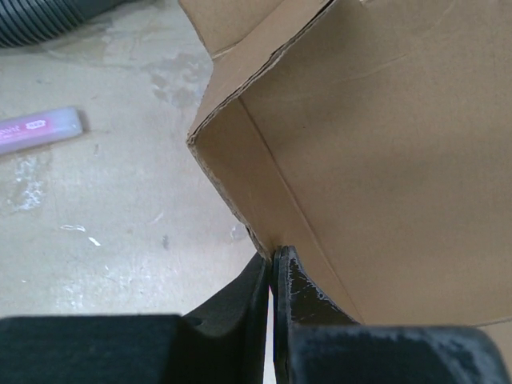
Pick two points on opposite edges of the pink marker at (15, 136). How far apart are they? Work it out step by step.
Physical size ≈ 2.3 cm
Opposite edges: (11, 119), (18, 149)
Size in pixels = √((18 − 11)² + (149 − 119)²) = 31 px
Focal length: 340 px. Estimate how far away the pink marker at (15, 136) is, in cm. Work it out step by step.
Distance = focal length × physical size ÷ size in pixels = 340 × 2.3 ÷ 31 = 25.2 cm
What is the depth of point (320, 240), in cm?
20.4
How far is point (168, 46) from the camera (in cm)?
29.9
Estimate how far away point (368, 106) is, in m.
0.16
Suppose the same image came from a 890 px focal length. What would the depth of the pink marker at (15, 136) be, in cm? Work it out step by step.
Distance = focal length × physical size ÷ size in pixels = 890 × 2.3 ÷ 31 = 66.0 cm
